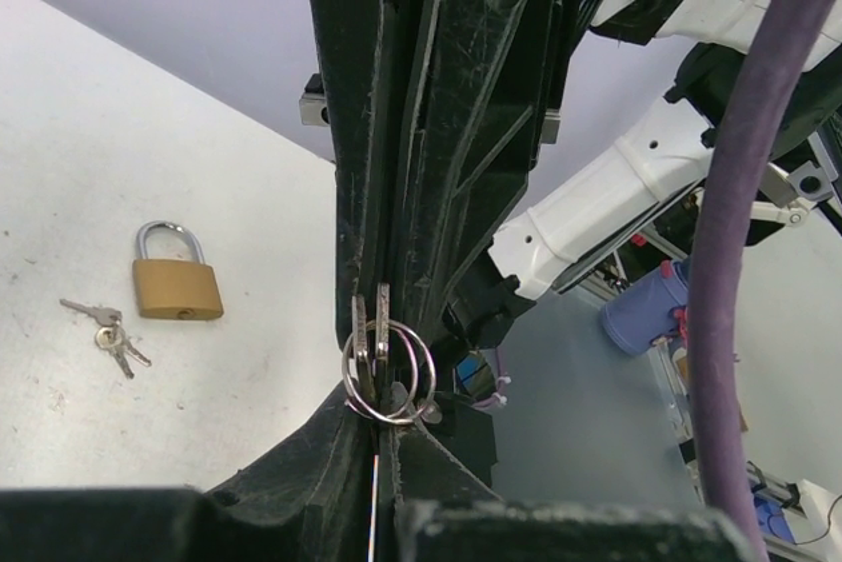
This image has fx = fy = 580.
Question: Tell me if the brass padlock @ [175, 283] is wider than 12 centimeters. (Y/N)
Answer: N

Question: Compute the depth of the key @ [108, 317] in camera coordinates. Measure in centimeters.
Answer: approximately 43.9 centimeters

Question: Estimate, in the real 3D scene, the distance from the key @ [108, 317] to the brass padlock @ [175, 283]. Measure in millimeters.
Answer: approximately 59 millimeters

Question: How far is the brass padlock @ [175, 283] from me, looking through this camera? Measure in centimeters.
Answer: approximately 47.3 centimeters

